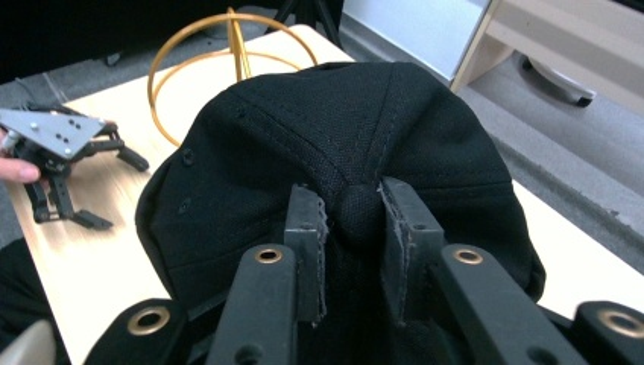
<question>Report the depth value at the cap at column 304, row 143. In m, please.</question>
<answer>0.107</answer>
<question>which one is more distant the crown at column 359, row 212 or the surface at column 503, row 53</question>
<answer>surface at column 503, row 53</answer>
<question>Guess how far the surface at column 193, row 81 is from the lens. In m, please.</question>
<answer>0.600</answer>
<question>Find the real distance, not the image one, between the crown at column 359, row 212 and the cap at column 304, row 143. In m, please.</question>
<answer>0.029</answer>
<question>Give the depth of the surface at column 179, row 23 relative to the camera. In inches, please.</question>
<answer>61.1</answer>
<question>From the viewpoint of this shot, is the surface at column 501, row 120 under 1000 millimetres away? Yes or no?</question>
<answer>No</answer>
